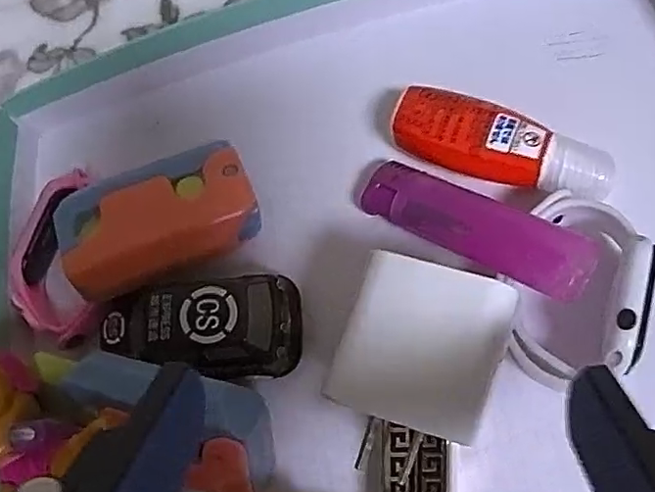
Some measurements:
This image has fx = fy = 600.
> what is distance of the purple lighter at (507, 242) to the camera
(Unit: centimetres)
16.8 cm.
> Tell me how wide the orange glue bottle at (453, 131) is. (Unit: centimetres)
2.4 cm.
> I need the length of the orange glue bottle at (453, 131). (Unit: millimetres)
75 mm.
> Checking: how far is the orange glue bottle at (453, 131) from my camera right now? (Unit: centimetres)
19.5 cm.
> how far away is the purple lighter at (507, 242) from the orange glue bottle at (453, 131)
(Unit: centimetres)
4.5 cm.
